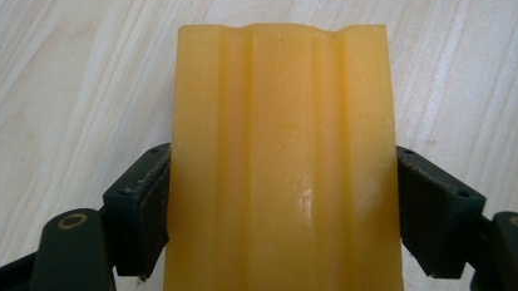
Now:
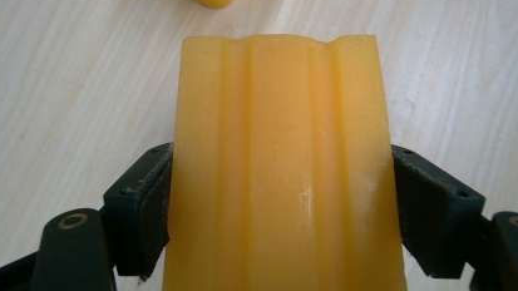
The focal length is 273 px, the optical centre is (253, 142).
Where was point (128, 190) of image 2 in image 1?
on the gripper
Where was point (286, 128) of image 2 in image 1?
moved
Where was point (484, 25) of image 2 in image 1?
out of view
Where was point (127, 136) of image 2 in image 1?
[23, 35]
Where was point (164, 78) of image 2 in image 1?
out of view
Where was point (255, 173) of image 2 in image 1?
moved
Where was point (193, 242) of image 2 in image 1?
moved
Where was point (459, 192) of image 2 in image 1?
on the gripper
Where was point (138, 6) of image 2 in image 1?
out of view
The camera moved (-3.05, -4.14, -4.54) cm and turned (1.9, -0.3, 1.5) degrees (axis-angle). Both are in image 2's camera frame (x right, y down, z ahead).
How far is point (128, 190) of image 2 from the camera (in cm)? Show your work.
Same point in image 1: it moves with the camera, so can't triangulate
Depth by eye ≈ 6.5 cm
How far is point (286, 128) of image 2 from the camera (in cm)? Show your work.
Same point in image 1: it moved, so can't triangulate
Depth by eye ≈ 8.2 cm
